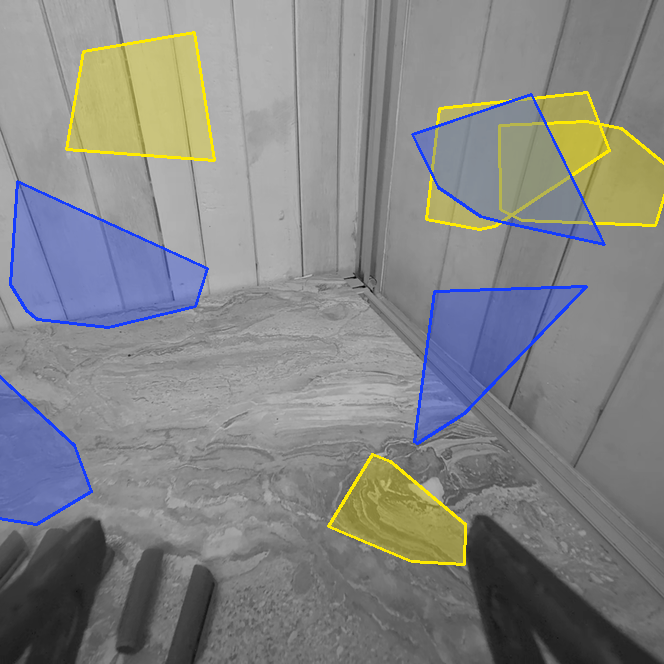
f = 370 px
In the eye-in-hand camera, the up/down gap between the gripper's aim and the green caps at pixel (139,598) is 11.0 cm down.
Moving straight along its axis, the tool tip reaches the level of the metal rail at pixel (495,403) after 19.6 cm.
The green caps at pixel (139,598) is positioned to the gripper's left.
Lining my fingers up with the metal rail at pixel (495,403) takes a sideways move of 17.7 cm to the right.
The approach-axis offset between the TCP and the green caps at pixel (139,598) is 4.7 cm.
